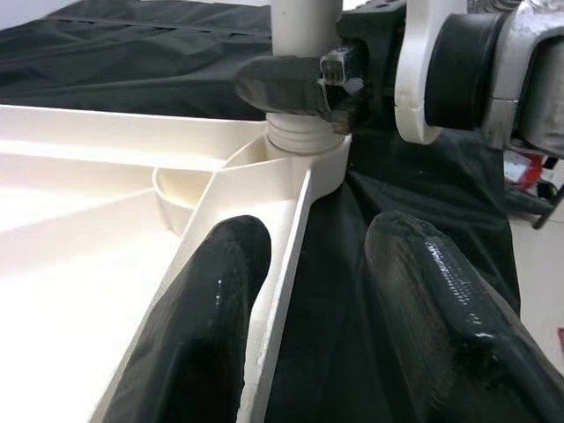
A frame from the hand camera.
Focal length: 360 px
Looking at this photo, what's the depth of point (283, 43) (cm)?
Estimated at 16.2cm.

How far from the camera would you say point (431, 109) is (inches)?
5.1in, roughly.

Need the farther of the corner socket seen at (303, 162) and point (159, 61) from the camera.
Point (159, 61) is more distant.

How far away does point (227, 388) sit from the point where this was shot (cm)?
It's 6.2cm away.

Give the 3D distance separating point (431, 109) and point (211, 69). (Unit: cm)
Roughly 25.8cm in a straight line.

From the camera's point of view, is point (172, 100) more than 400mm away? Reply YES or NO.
NO

